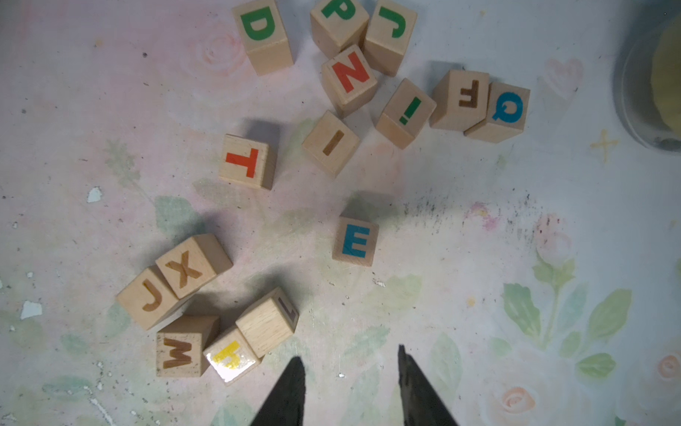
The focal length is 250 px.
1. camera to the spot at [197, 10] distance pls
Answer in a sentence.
The camera is 19.7 centimeters from the spot at [197, 10].
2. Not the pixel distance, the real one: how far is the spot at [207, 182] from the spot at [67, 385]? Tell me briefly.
Looks like 18.3 centimeters.
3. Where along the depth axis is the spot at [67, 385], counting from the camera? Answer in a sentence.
It's roughly 19.3 centimeters from the lens.
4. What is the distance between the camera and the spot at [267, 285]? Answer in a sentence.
Its depth is about 20.1 centimeters.
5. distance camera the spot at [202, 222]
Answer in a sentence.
Its depth is about 19.8 centimeters.
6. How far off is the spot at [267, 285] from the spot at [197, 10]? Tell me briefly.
Estimated: 20.6 centimeters.
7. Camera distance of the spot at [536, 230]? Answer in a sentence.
I'd estimate 21.5 centimeters.
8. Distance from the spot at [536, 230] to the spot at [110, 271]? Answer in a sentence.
They're about 35.1 centimeters apart.
